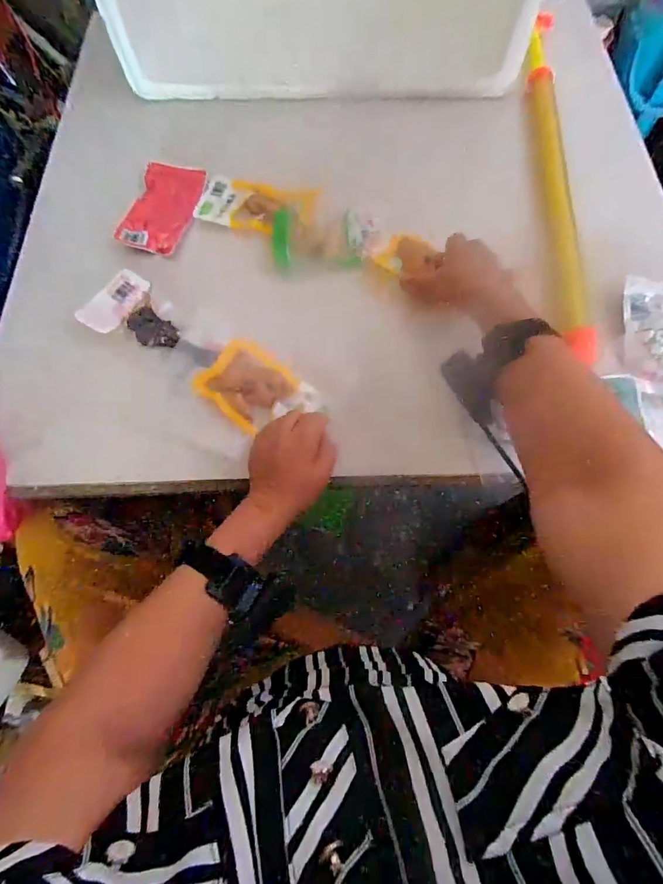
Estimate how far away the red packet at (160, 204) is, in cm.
54.1
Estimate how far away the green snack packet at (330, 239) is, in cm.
51.9
